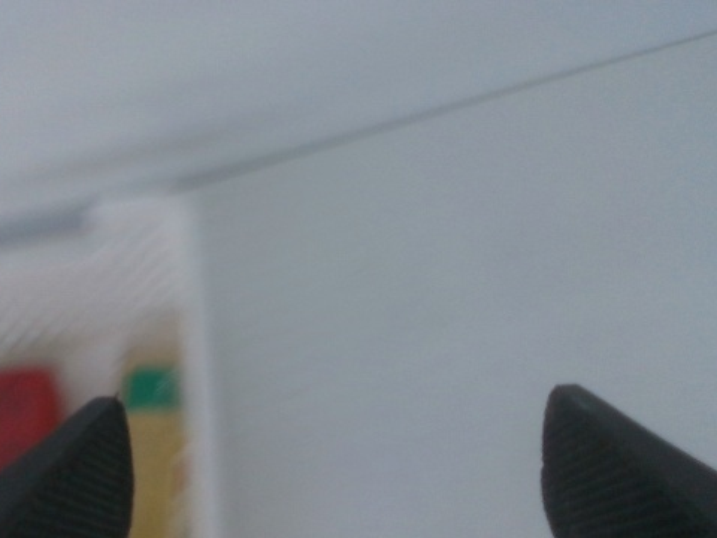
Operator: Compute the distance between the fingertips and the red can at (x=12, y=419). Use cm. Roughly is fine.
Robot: 37 cm
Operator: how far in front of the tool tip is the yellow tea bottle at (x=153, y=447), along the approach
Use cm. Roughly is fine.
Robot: 27 cm
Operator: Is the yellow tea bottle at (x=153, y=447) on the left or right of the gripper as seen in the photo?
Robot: Left
